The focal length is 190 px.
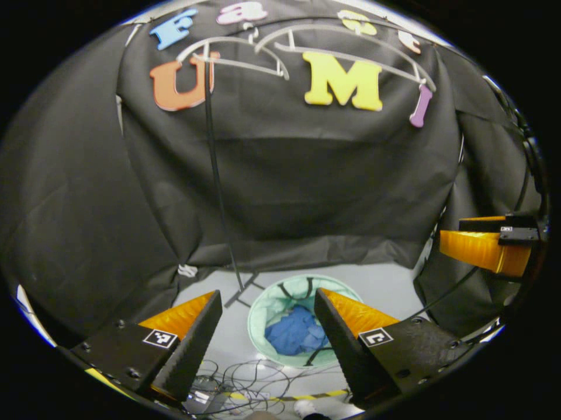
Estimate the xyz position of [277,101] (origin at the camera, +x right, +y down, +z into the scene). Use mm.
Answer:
(-4, -447, 569)

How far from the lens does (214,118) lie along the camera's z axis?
577mm

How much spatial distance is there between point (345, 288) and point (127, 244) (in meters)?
0.98

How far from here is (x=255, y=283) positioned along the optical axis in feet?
3.23

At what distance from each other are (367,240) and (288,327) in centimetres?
71.5

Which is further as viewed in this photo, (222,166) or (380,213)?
(380,213)

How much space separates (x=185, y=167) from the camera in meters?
0.68

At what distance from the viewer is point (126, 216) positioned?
1.985 ft

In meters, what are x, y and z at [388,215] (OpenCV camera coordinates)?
(0.576, 0.031, 0.872)

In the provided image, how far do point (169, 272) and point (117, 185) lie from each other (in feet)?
2.03

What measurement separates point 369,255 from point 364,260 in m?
0.05

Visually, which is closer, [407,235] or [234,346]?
[234,346]

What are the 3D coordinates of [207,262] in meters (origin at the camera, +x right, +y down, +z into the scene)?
(-0.419, 0.346, 0.976)

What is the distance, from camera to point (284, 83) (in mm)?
528

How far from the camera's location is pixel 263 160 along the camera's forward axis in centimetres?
69.6

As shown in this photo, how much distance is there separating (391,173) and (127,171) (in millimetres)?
1177

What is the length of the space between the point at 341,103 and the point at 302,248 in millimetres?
845

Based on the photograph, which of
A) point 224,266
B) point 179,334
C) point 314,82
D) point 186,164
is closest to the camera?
point 179,334

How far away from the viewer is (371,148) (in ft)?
2.27

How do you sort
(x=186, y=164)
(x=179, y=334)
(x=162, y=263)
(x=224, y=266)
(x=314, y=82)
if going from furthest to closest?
1. (x=224, y=266)
2. (x=162, y=263)
3. (x=186, y=164)
4. (x=314, y=82)
5. (x=179, y=334)

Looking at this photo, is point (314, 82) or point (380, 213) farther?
point (380, 213)

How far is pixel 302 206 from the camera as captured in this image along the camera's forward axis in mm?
841

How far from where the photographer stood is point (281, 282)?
0.65m
